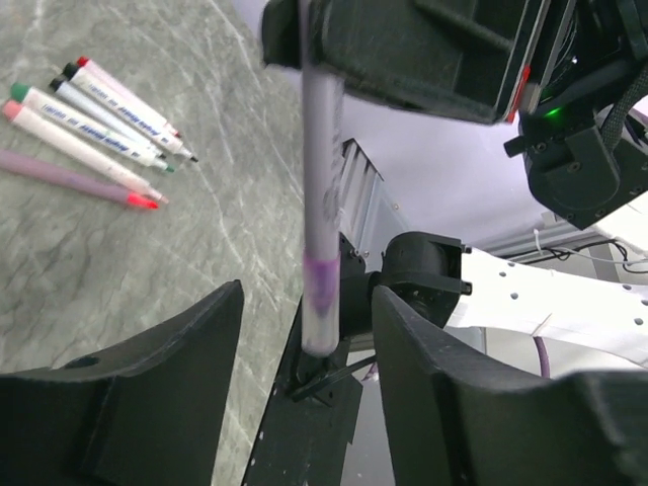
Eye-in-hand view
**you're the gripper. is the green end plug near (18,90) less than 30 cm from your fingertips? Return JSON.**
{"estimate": true}

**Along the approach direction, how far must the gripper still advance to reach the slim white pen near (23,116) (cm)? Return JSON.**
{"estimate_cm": 12.8}

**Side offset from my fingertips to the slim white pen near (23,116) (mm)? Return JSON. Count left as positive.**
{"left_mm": 177}

